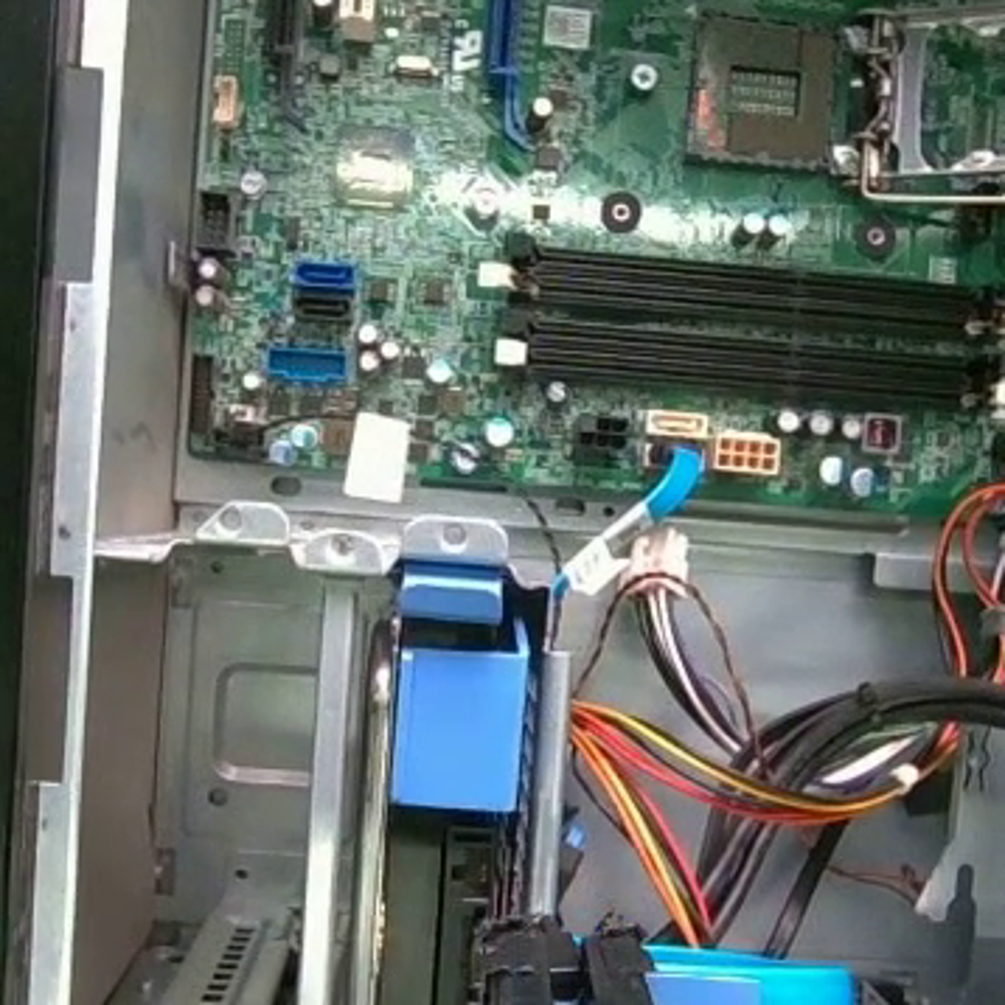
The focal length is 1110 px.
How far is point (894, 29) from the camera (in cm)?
31.4
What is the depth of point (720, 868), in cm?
27.7
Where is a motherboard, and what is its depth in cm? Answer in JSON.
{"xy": [534, 206], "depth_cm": 31.5}
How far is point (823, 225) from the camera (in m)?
0.320
